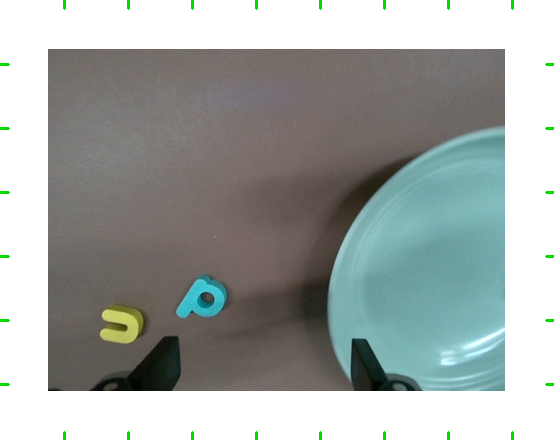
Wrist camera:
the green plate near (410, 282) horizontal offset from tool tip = 9.4cm right
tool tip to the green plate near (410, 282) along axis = 4.1cm
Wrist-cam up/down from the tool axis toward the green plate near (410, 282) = up
